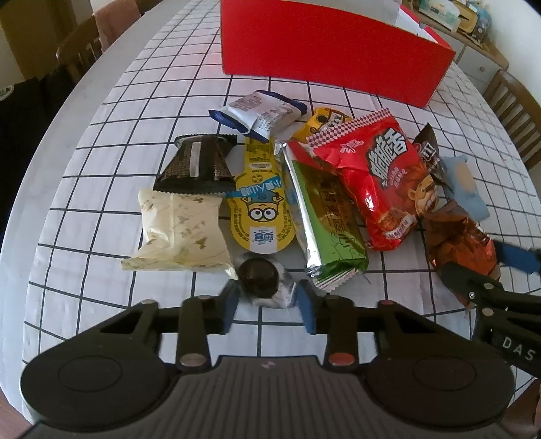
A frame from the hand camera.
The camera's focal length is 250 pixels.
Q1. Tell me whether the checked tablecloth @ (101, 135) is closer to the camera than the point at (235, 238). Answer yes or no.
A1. no

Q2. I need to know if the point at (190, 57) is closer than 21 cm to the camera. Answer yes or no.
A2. no

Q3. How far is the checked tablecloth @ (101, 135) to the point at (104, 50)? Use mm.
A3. 613

